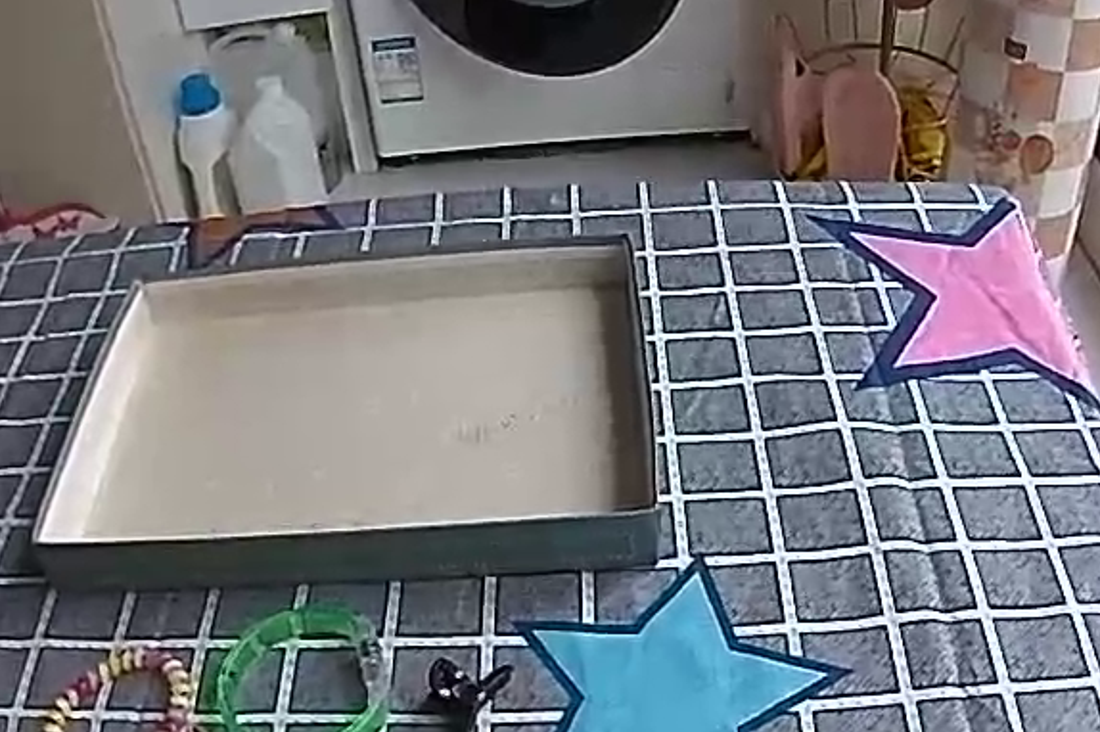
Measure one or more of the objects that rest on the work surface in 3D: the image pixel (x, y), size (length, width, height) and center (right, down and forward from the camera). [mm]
1. shallow rectangular tray: [485, 409]; [305, 228, 35]; [-102, 18, 593] mm

